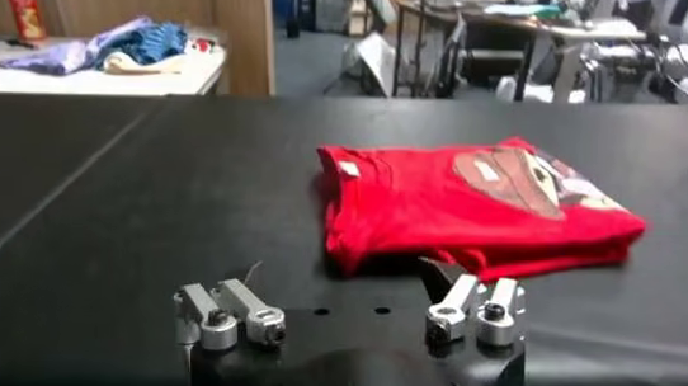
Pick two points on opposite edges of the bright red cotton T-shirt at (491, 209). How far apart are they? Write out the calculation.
True size ≈ 27.4 cm
Edges: (326, 216), (618, 204)
Size in the image = √((618 - 326)² + (216 - 204)²) = 292 px
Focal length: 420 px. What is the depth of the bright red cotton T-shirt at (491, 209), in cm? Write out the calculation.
Distance from the camera = focal length · true size / size in the image = 420 · 27.4 / 292 = 39.4 cm
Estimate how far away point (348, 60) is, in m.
4.075
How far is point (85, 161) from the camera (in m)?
0.502
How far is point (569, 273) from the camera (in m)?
0.349
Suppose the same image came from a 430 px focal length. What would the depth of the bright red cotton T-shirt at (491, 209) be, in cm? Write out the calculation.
Distance from the camera = focal length · true size / size in the image = 430 · 27.4 / 292 = 40.3 cm
